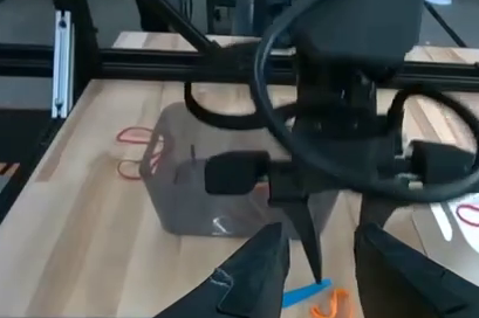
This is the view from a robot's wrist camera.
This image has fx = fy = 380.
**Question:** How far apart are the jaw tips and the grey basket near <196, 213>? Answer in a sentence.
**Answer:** The straight-line distance between the gripper tips and the grey basket is 11.2 inches.

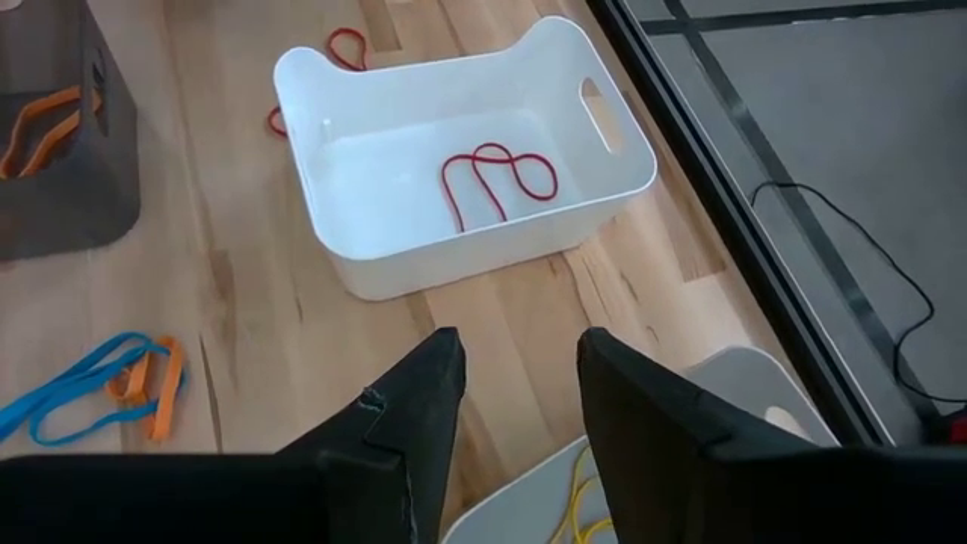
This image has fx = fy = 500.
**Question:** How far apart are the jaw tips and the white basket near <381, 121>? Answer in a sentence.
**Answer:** The straight-line distance between the gripper tips and the white basket near <381, 121> is 10.9 inches.

